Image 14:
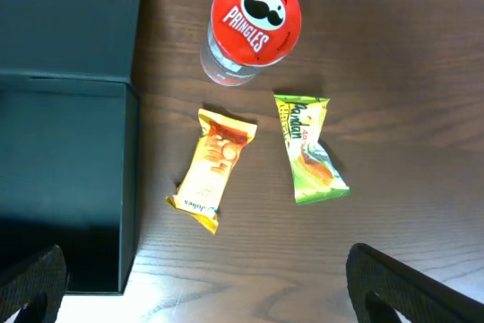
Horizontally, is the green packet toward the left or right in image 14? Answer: Right.
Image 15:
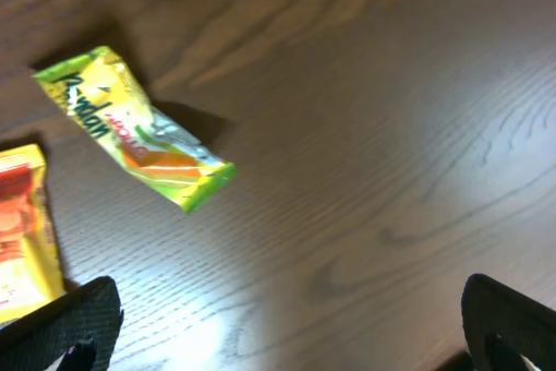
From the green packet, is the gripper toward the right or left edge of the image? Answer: Right.
